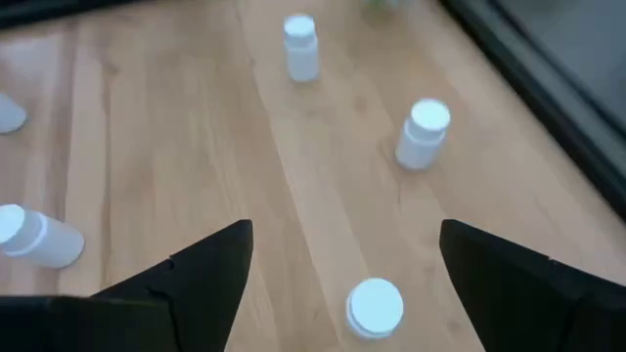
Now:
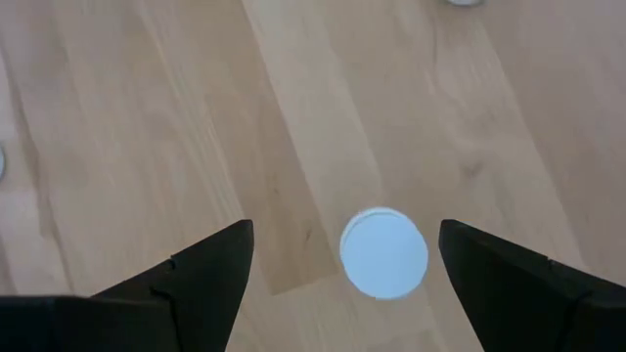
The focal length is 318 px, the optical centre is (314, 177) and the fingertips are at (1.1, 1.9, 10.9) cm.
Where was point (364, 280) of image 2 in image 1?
[367, 317]
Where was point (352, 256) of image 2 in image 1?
[360, 302]
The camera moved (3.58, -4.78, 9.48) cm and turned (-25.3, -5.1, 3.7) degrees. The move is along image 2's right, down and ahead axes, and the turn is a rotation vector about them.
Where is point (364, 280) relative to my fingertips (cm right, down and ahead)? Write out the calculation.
In image 1: (367, 317)
Lens distortion: small
With the camera's turn undone = (367, 317) rotated by (25.3, 5.1, -3.7) degrees = (395, 165)
Disparity in y = 165 − 280 = -115 px
Pixels from centre = 165 − 177 = -12 px
Depth = (focal length × move down − pixels from centre × move ahead) / disparity = (318 × (-4.78) − (-12) × 9.48) / (-115) = (-1520.04 − (-113.76)) / (-115) = -1406.28 / (-115) = 12.2 cm
Right of the camera = (x − centre x) × depth / focal length = (364 − 314) × 12.2 / 318 = 1.9 cm
Down from the camera = (y − centre y) × depth / focal length = (280 − 177) × 12.2 / 318 = 4.0 cm
Offset = (right, down, depth) − fingertips = (1.9, 4.0, 12.2) − (1.1, 1.9, 10.9) = (0.8, 2.1, 1.3) cm
Between the fingers? no
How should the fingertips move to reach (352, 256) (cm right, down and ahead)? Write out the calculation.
In image 1: (360, 302)
Lens distortion: small
With the camera's turn undone = (360, 302) rotated by (25.3, 5.1, -3.7) degrees = (389, 153)
Disparity in y = 153 − 256 = -103 px
Pixels from centre = 153 − 177 = -24 px
Depth = (focal length × move down − pixels from centre × move ahead) / disparity = (318 × (-4.78) − (-24) × 9.48) / (-103) = (-1520.04 − (-227.52)) / (-103) = -1292.52 / (-103) = 12.5 cm
Right of the camera = (x − centre x) × depth / focal length = (352 − 314) × 12.5 / 318 = 1.5 cm
Down from the camera = (y − centre y) × depth / focal length = (256 − 177) × 12.5 / 318 = 3.1 cm
Offset = (right, down, depth) − fingertips = (1.5, 3.1, 12.5) − (1.1, 1.9, 10.9) = (0.4, 1.2, 1.6) cm
Between the fingers? maybe
